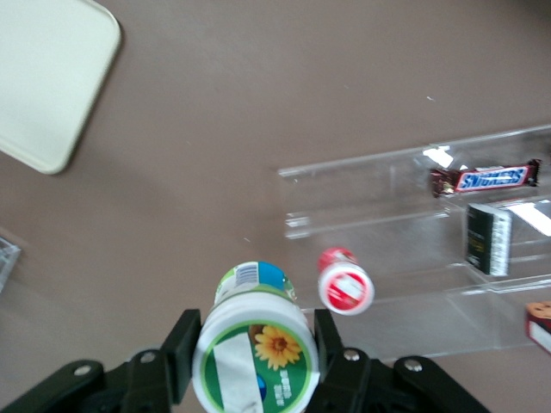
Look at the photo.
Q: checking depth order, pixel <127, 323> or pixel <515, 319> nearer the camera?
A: pixel <515, 319>
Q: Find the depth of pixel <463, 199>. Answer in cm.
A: 47.4
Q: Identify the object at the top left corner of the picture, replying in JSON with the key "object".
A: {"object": "cream-coloured flat tray or board with rounded corners"}
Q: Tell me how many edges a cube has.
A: A cube has 12 edges.
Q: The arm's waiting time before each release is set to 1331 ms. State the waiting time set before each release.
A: The waiting time before each release is 1331 ms.
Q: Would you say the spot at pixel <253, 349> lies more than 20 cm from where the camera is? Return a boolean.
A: false
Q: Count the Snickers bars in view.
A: One
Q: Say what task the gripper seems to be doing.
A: Picking up or placing a container
